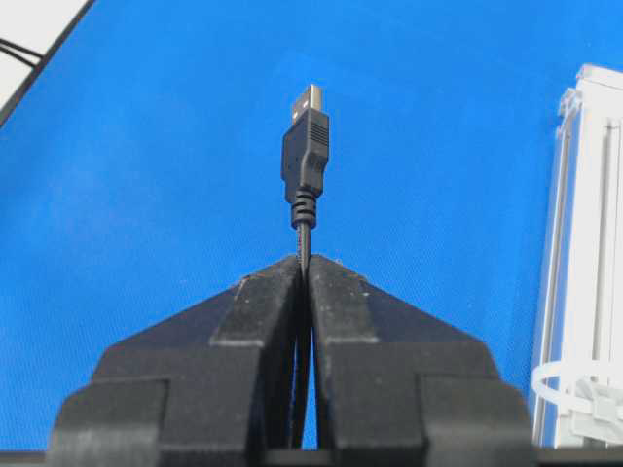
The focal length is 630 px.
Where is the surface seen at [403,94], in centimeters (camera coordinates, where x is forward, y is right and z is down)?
(32.5, 4.9, -7.6)

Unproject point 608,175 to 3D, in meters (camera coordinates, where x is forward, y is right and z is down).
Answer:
(0.285, 0.136, -0.030)

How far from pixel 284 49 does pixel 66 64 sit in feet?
0.365

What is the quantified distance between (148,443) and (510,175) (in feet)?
0.863

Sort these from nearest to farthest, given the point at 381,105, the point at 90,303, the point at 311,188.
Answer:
the point at 311,188 → the point at 90,303 → the point at 381,105

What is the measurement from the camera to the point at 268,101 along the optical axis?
0.317 metres

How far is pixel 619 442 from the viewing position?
0.216 m

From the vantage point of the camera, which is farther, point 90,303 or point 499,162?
point 499,162

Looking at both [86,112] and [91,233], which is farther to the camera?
[86,112]

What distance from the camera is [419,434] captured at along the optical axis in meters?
0.077

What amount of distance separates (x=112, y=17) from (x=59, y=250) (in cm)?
14.0

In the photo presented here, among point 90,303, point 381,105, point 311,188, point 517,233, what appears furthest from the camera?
point 381,105

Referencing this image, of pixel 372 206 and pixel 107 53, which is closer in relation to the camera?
pixel 372 206

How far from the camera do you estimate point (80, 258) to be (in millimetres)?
270

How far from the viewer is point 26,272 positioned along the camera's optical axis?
0.265 meters

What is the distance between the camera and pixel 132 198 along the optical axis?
0.285 metres

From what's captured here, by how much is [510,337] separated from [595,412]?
0.055m

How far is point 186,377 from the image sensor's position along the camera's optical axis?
8.6 cm

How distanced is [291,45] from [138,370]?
0.276m

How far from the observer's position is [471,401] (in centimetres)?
7.9

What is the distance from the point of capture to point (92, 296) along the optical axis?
26.2cm

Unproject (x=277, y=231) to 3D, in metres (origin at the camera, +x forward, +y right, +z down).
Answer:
(0.283, -0.013, -0.005)

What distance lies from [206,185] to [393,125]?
9.8 cm
